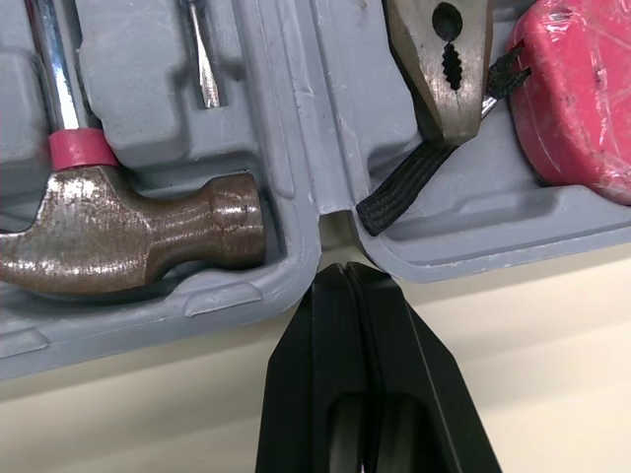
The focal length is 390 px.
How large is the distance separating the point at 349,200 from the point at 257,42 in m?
0.038

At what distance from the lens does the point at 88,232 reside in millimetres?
75

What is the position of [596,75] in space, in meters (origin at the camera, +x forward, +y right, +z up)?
(0.090, 0.066, 0.039)

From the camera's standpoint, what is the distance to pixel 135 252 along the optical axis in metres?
0.077

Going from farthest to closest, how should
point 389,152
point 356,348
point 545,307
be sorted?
1. point 545,307
2. point 389,152
3. point 356,348

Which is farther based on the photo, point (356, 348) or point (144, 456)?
point (144, 456)

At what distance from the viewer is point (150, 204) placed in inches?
3.14

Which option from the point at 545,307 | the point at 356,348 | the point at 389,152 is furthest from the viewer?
the point at 545,307

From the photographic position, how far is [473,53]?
0.090 metres

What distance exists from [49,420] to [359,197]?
9.2cm

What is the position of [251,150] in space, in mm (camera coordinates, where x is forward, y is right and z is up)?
(88, -15, 20)

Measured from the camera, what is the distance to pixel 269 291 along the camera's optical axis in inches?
3.07

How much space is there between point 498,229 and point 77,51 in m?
0.099

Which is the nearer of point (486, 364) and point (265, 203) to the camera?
point (265, 203)

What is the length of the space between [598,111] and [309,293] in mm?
80

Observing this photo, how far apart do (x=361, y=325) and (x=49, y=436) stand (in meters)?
0.082

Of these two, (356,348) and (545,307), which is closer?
(356,348)

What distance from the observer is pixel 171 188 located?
0.090m

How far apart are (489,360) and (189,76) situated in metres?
0.105

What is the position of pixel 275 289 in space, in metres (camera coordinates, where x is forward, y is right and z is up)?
(0.078, -0.008, -0.010)

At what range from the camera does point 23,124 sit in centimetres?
7.6

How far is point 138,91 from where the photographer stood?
0.260ft

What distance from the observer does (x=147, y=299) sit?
0.082m
